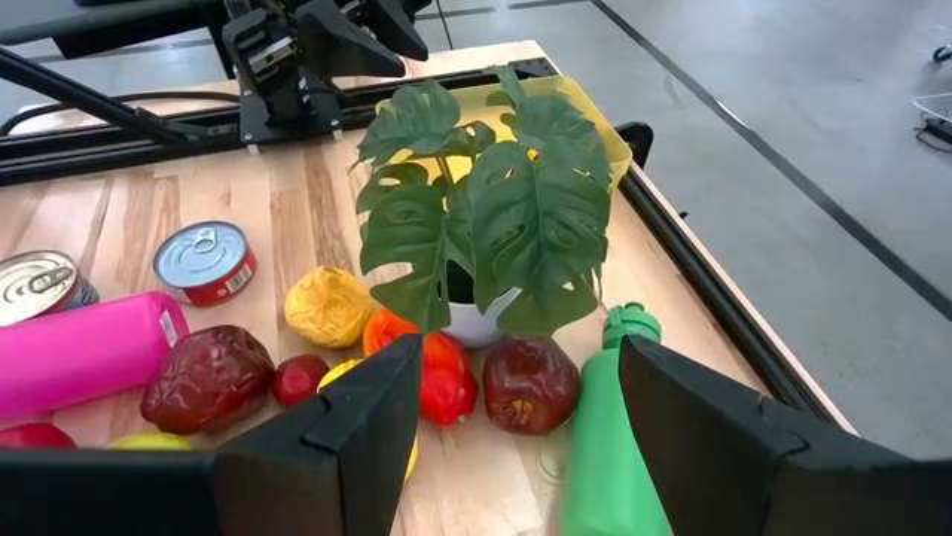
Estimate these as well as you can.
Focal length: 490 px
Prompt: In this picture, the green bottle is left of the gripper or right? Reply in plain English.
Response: To line up with the green bottle, the gripper must shift right.

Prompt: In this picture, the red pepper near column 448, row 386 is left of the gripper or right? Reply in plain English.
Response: To line up with the red pepper near column 448, row 386, the gripper must shift left.

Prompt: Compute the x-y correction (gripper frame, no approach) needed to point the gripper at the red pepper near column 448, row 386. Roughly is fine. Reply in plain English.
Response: The alignment correction needed for the red pepper near column 448, row 386 in the gripper frame is 3 centimeters left and 16 centimeters down.

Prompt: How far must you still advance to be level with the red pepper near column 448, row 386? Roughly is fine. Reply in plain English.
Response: The fingertips would draw even with the red pepper near column 448, row 386 after a forward move of 22 centimeters.

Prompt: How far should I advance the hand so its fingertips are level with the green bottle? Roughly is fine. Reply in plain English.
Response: Along the tool axis, the green bottle sits beyond the tool tip by 14 centimeters.

